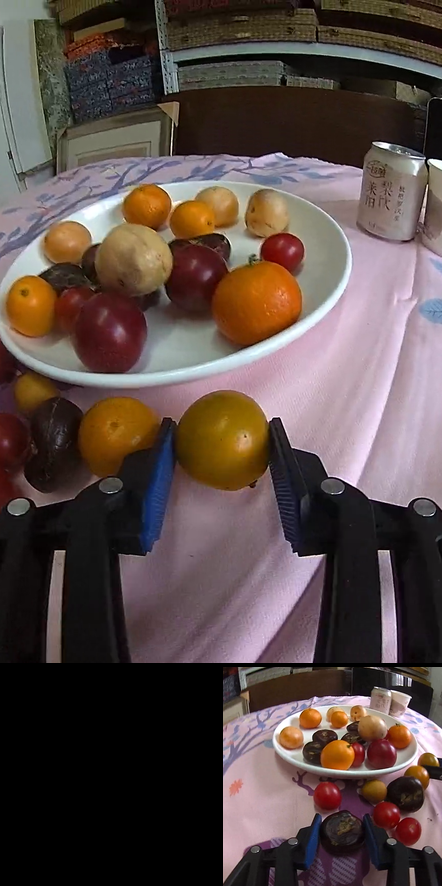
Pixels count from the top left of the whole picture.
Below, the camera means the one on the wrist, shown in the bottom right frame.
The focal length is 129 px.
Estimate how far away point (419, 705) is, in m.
1.000
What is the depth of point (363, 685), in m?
0.814
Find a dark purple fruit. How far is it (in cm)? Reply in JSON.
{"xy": [342, 832], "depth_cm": 10.5}
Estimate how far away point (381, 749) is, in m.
0.151
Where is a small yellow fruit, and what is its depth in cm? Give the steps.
Position in the image: (373, 790)
Edge pixels: (367, 800), (382, 781)
Apparent size = √((382 − 367)² + (800 − 781)²) = 24 px
Actual size ≈ 2.7 cm
Depth = focal length × actual size ÷ apparent size = 129 × 2.7 ÷ 24 = 14.5 cm
